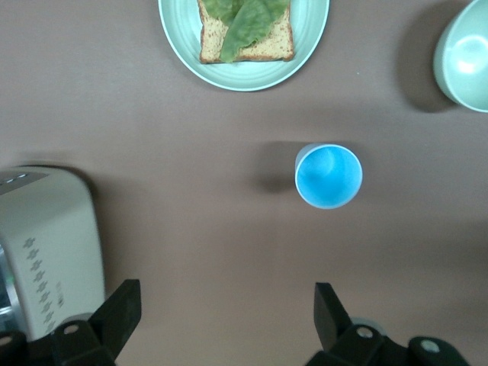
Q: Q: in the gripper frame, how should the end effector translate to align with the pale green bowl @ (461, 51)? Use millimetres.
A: Right by 281 millimetres; up by 213 millimetres
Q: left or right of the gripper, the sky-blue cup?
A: Right
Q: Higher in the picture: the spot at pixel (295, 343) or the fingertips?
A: The fingertips
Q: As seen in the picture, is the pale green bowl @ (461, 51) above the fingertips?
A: Yes
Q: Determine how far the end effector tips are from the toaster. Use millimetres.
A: 270 millimetres
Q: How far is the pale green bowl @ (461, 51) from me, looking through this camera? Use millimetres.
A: 369 millimetres
